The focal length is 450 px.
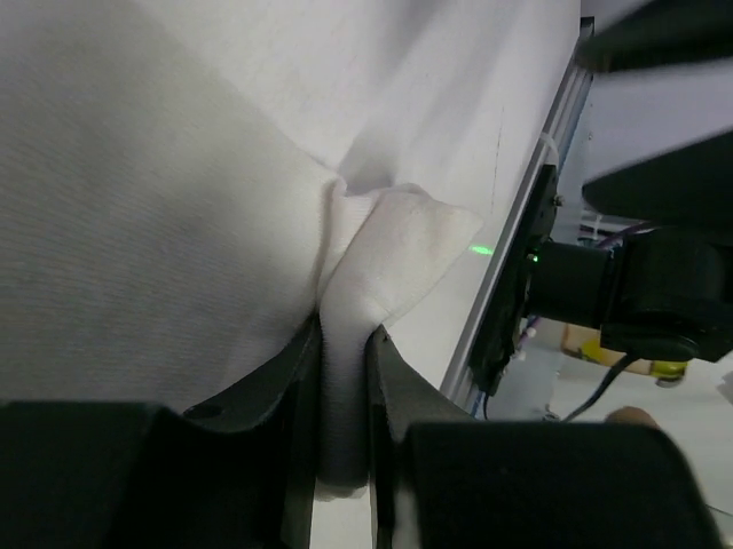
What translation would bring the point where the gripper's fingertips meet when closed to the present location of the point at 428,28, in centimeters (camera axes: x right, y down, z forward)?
(3.2, -11.9, 3.2)

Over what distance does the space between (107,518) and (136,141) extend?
79mm

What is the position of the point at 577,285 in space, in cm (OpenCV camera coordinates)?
(15.6, 0.6, 32.7)

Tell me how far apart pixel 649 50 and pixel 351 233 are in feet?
0.291

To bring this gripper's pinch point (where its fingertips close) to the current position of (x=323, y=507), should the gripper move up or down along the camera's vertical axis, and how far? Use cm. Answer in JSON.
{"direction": "down", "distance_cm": 7.7}

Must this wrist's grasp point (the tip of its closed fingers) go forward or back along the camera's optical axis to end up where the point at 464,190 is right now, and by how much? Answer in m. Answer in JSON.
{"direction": "forward", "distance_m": 0.101}

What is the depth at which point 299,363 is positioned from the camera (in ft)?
0.337

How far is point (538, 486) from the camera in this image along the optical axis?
30 millimetres

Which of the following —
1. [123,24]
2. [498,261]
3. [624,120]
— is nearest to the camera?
[123,24]

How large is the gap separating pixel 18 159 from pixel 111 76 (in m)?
0.023

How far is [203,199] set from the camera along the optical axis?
0.105m

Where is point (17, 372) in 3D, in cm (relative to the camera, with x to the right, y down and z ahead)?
(-6.2, 1.7, 8.0)

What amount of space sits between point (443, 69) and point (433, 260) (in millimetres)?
103

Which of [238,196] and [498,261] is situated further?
[498,261]

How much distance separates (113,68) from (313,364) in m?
0.073

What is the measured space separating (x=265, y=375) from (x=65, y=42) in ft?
0.232

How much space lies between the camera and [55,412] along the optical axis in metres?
0.034

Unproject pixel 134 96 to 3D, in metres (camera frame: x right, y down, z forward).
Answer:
(-0.045, -0.036, 0.087)

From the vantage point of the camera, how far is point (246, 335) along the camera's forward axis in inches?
4.98

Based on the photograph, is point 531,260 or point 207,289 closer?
point 207,289

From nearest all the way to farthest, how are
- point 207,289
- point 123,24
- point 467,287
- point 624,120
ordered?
point 123,24 < point 207,289 < point 467,287 < point 624,120

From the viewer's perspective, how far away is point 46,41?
7.3cm

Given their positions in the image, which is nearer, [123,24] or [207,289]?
[123,24]

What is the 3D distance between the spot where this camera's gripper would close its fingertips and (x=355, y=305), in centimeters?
1.9

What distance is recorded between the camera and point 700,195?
107 millimetres

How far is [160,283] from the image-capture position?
10.0 cm

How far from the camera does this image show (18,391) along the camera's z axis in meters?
0.081
